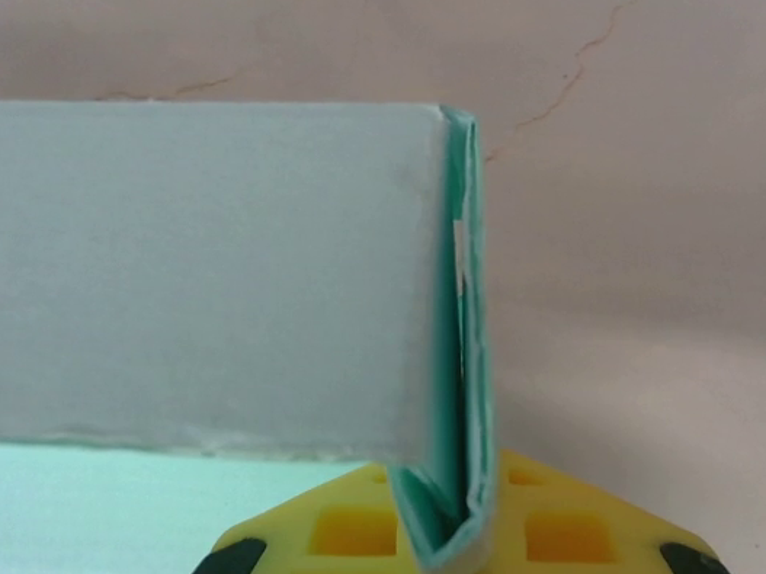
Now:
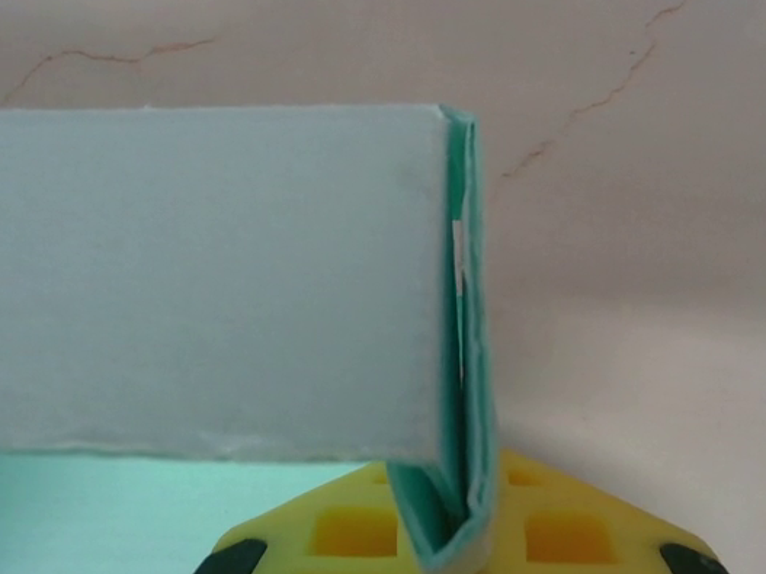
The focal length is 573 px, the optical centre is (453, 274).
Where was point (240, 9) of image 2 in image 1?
[252, 54]
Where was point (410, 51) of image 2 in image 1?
[387, 82]
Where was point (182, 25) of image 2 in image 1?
[206, 68]
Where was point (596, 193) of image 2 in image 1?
[538, 189]
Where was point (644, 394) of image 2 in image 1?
[580, 354]
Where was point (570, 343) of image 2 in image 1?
[517, 313]
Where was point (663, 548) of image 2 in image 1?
on the gripper
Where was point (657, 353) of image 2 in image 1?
[591, 319]
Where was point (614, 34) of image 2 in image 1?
[550, 62]
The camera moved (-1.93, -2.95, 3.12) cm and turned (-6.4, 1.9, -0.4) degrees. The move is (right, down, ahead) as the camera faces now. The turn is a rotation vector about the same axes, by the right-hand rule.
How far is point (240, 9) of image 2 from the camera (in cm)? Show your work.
Match in image 1: (252, 54)
Lens distortion: small
Without the rotation = (252, 54) rotated by (6.4, -1.9, 0.4) degrees = (221, -28)
Parallax in y = -28 - 9 = -37 px
Pixels from centre = -28 - 274 = -302 px
Depth = (focal length * move down - pixels from centre * move ahead) / parallax = (573 * (-2.95) - (-302) * 3.12) / (-37) = (-1690.35 - (-942.24)) / (-37) = -748.11 / (-37) = 20.2 cm
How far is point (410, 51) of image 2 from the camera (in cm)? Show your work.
Match in image 1: (387, 82)
Lens distortion: small
Without the rotation = (387, 82) rotated by (6.4, -1.9, 0.4) degrees = (366, 6)
Parallax in y = 6 - 51 = -45 px
Pixels from centre = 6 - 274 = -268 px
Depth = (focal length * move down - pixels from centre * move ahead) / parallax = (573 * (-2.95) - (-268) * 3.12) / (-45) = (-1690.35 - (-836.16)) / (-45) = -854.19 / (-45) = 19.0 cm
